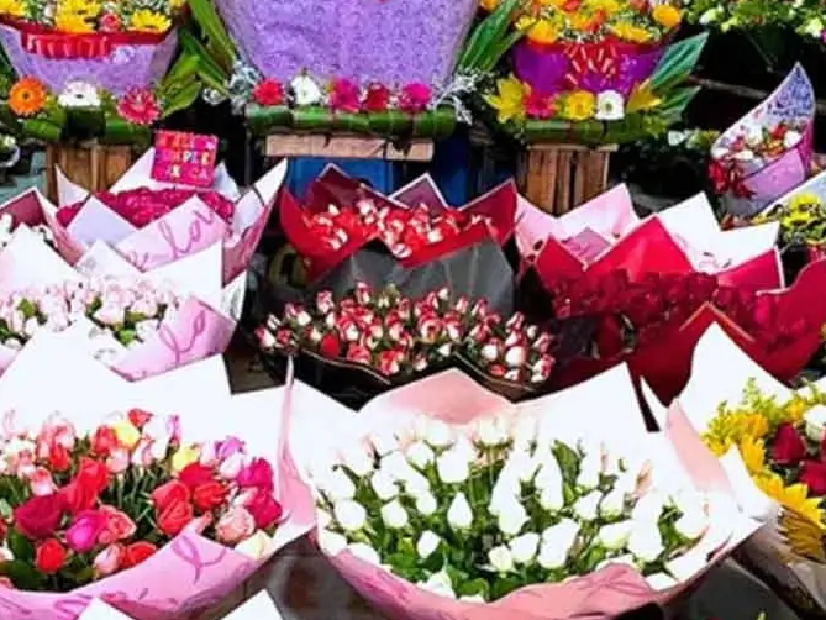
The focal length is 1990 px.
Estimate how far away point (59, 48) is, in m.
3.520
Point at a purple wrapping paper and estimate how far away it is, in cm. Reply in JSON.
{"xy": [345, 16], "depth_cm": 342.6}
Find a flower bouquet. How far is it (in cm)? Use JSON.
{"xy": [69, 498], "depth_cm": 223.6}
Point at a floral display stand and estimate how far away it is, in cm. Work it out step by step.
Location: (88, 164)
Edge pixels: (47, 168), (138, 156)
Size in pixels = sqrt((138 - 47)^2 + (168 - 156)^2) = 92 px
Actual size ≈ 17.1 cm
Distance from the camera = focal length * actual size / size in pixels = 1990 * 17.1 / 92 = 369.9 cm
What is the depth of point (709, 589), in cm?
227.8
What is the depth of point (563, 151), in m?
3.677
